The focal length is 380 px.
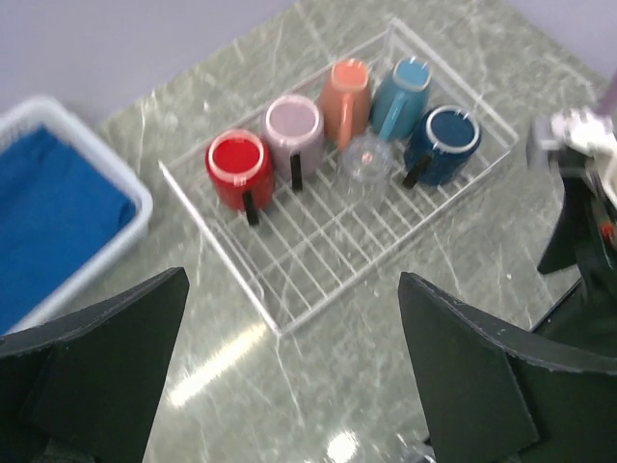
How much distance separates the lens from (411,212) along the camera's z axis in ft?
1.972

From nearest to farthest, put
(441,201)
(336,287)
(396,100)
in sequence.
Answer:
(396,100) → (336,287) → (441,201)

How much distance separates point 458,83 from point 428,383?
2.249 ft

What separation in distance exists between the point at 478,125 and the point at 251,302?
1.306 feet

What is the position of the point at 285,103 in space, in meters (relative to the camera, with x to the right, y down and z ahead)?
(-0.029, -0.174, 0.505)

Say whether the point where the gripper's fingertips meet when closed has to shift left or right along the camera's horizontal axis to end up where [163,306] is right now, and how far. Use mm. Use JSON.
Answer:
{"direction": "left", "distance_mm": 42}

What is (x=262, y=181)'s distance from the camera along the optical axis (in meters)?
0.496

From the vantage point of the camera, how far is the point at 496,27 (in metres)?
0.724

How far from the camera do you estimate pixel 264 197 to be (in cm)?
53.3

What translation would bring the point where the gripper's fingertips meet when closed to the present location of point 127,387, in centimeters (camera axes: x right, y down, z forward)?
(-4.3, 2.4, -4.8)

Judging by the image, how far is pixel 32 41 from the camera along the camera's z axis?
19.32 inches

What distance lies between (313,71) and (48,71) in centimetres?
41.4

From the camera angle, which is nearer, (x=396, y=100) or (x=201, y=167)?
(x=396, y=100)

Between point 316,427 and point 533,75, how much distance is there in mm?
711

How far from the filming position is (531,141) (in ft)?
0.859

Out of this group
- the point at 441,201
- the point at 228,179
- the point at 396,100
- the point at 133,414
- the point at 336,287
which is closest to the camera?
the point at 133,414

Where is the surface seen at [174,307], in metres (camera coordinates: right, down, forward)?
(-0.048, 0.026, 0.136)

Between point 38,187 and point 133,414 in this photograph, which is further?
point 38,187

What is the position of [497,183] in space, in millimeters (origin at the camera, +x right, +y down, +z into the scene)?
(315, -83, 620)

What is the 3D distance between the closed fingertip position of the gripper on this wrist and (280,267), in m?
0.422

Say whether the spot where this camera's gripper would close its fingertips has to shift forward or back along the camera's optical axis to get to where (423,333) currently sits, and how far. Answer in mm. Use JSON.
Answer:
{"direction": "back", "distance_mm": 32}

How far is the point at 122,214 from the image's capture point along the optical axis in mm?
533

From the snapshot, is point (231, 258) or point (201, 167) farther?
point (201, 167)

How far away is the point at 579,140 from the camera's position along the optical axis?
23.7 cm

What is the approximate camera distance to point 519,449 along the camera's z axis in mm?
69

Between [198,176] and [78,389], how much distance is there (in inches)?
22.14

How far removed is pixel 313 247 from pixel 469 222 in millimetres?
251
